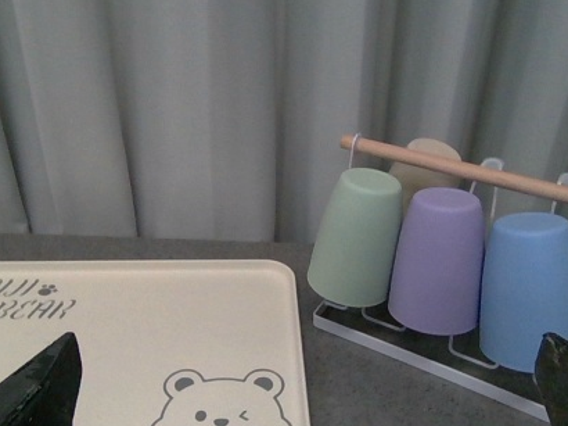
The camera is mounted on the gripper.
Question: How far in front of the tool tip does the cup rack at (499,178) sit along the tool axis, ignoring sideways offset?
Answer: Roughly 32.4 cm ahead of the tips.

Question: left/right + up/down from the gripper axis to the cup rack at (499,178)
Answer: You'd move 18.8 cm to the right and 12.0 cm down.

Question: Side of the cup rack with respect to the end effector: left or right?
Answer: Right, that's it.

